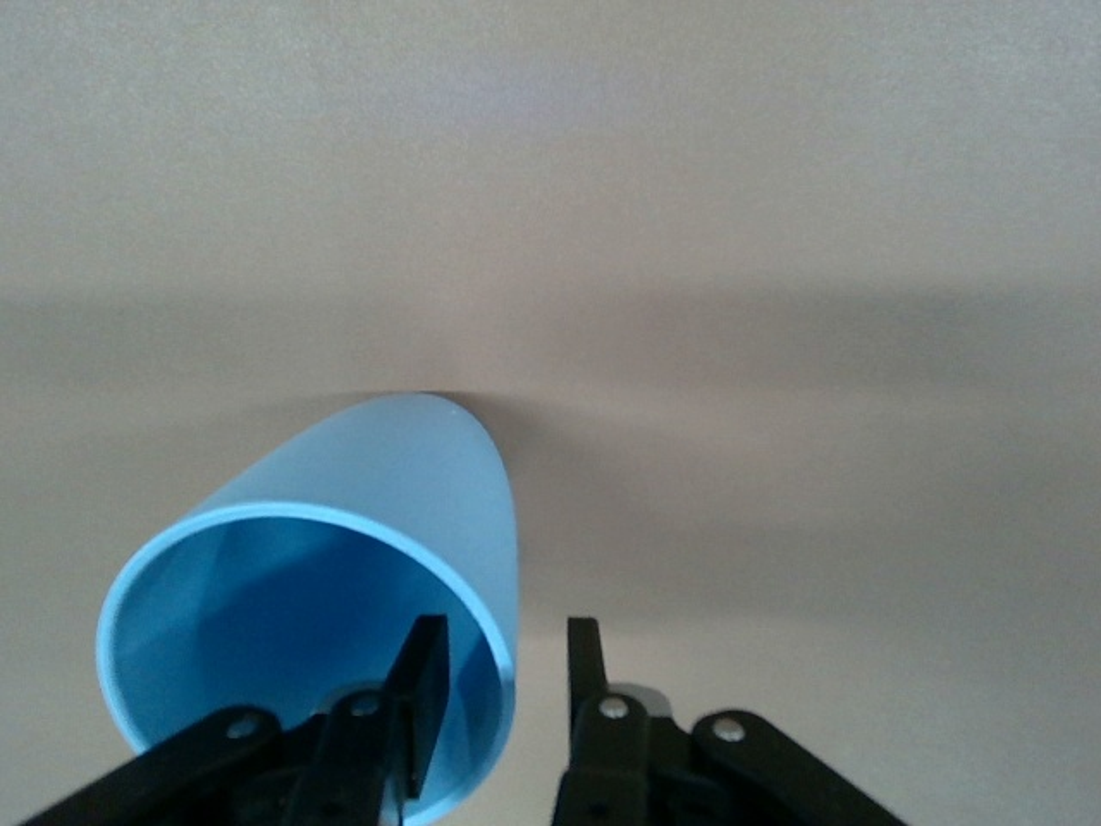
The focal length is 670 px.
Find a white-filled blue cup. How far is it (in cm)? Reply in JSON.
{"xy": [281, 597], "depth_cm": 17.8}
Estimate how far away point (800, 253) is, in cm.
19.5
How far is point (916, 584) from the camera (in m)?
0.231
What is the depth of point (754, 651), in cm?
24.4
